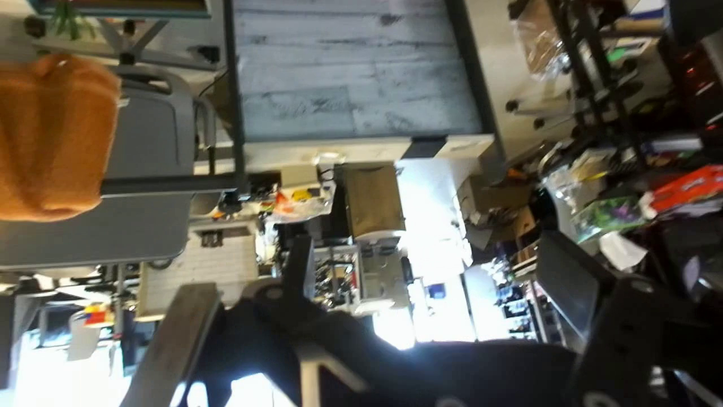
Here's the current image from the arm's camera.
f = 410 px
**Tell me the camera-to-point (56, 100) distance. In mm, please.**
About 447 mm from the camera.

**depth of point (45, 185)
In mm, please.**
That's 433 mm.

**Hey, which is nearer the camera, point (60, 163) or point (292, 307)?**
That's point (292, 307).

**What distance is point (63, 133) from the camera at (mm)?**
The depth is 441 mm.

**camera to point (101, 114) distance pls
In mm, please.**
Its depth is about 464 mm.

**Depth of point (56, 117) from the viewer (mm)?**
Close to 444 mm.

